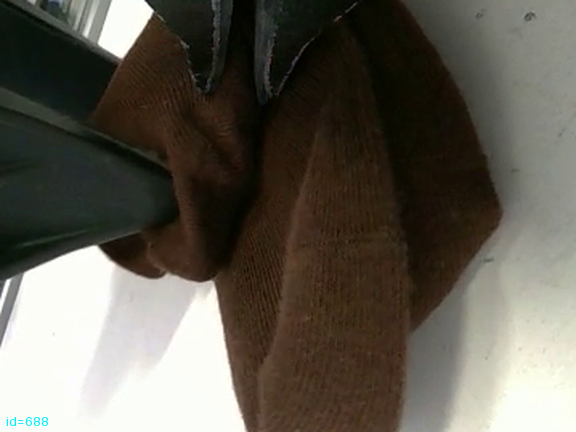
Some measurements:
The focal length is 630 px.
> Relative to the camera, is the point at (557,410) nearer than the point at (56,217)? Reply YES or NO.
YES
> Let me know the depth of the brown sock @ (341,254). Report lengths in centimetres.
10.8
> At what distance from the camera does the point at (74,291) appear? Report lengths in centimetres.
27.1
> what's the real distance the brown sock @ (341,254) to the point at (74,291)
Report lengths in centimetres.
19.4
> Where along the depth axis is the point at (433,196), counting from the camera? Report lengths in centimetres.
11.0
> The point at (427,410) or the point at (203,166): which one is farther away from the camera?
point at (203,166)
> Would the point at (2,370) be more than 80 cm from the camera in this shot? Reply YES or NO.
NO
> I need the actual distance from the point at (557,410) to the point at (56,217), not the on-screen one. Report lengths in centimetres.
10.5
